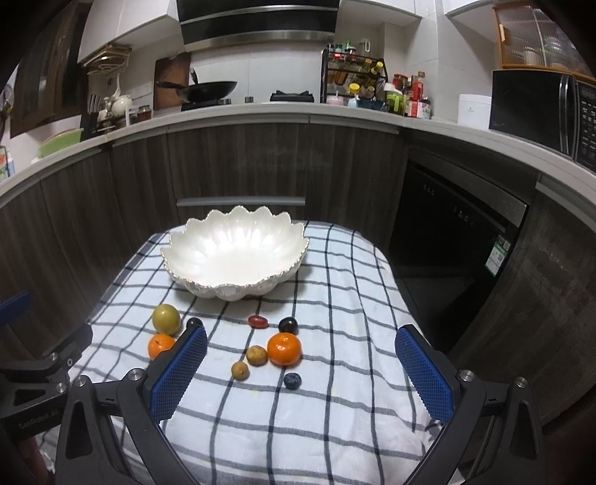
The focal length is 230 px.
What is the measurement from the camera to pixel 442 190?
57.0cm

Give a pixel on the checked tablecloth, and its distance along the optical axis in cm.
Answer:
[335, 410], 22.1 cm

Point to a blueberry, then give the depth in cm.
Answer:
[292, 381], 24.5 cm

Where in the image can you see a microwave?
(539, 108)

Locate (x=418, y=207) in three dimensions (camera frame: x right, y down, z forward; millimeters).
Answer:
(418, -175, 729)

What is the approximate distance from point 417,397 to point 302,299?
24.1 centimetres

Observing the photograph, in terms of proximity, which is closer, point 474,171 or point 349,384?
point 349,384

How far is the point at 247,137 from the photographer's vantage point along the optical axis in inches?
30.51

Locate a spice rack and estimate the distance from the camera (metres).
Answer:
[354, 84], 0.885 metres

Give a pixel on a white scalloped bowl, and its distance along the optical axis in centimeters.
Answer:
(234, 269), 43.9 centimeters

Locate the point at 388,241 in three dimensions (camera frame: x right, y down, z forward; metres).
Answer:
(0.413, -0.071, 1.033)

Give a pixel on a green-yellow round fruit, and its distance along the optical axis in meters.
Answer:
(165, 318), 0.285 meters

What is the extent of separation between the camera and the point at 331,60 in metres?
0.850

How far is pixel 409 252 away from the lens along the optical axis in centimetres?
81.8

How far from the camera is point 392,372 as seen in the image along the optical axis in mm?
256

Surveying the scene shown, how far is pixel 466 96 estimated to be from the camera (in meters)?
0.566

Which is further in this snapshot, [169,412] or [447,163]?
[447,163]

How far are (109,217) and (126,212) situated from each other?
0.103 metres

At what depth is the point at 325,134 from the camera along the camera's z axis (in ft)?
2.539

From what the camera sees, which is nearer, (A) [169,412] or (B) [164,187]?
(A) [169,412]

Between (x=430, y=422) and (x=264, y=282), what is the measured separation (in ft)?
0.965

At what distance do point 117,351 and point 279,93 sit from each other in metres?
1.102

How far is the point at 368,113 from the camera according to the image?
0.699 metres
